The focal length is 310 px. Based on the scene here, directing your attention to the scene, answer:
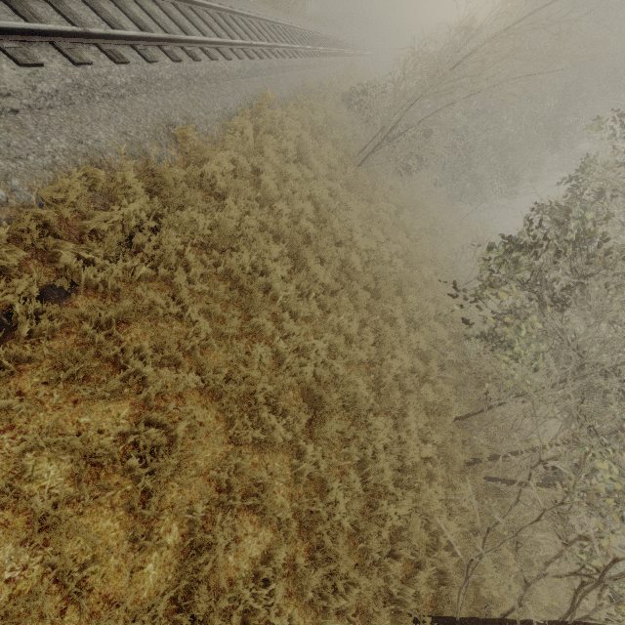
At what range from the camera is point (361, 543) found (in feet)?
15.5

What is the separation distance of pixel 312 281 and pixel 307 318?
959mm

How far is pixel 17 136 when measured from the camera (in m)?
4.15

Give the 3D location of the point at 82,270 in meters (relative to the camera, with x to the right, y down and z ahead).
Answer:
(-3.02, -0.55, 4.11)

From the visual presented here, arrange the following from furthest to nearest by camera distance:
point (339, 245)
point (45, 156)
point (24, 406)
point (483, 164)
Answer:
point (483, 164), point (339, 245), point (45, 156), point (24, 406)

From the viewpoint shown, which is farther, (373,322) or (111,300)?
(373,322)

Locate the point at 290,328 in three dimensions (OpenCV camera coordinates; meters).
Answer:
(-0.43, 0.31, 6.07)

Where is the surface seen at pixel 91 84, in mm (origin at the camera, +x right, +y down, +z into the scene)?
(-3816, -3933, 5391)

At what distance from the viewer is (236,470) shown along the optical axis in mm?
4309

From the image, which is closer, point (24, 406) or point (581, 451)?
point (24, 406)

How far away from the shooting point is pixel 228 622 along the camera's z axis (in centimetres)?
335

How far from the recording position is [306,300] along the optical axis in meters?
6.91

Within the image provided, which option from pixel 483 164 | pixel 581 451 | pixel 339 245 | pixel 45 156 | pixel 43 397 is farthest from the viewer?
pixel 483 164

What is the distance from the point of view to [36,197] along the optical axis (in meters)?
4.06

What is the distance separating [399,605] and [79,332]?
606 centimetres

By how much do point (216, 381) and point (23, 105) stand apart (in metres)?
4.74

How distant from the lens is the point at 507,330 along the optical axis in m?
7.12

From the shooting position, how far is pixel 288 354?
19.9ft

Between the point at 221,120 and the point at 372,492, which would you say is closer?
the point at 372,492

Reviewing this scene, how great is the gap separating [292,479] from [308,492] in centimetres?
32

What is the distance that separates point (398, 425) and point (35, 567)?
612cm

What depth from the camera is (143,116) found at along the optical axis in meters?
6.04

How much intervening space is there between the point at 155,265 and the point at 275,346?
2.43 m
